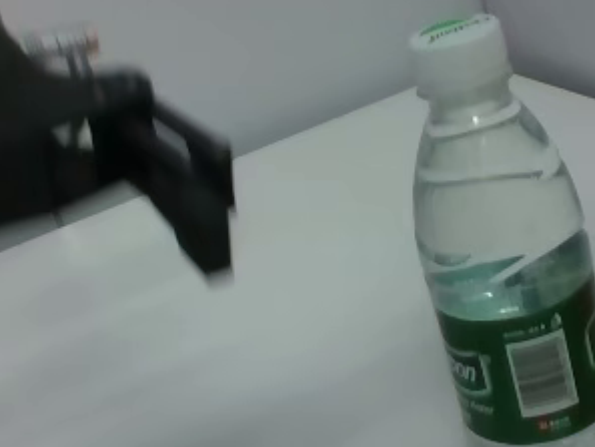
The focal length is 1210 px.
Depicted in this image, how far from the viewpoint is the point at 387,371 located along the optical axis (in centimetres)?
56.7

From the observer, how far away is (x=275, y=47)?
898 mm

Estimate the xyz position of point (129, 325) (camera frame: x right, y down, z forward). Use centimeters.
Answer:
(-9.5, 5.8, 68.9)

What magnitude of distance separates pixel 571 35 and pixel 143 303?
1.141ft

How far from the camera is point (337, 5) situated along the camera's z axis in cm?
90.3

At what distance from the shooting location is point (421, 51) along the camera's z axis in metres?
0.394

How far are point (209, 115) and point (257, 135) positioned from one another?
41 millimetres

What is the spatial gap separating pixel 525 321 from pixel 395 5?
1.775ft

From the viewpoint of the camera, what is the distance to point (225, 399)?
584 mm

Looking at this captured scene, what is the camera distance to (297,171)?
844mm

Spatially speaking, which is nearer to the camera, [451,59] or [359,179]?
[451,59]

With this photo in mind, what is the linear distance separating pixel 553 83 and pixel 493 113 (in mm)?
492

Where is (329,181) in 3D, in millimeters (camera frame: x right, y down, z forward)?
(21, -28, 811)

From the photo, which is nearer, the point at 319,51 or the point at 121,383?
the point at 121,383

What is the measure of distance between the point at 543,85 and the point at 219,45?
0.236 m

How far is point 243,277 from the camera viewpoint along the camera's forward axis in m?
0.708

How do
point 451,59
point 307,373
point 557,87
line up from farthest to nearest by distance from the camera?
point 557,87, point 307,373, point 451,59

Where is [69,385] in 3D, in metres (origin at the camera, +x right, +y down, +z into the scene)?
(-0.120, 0.086, 0.644)

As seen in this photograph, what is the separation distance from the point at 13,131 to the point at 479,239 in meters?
0.156

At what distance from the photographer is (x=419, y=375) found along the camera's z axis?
55.7cm

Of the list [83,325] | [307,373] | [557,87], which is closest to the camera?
[307,373]

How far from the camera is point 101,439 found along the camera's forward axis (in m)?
0.582

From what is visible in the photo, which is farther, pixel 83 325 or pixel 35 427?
pixel 83 325
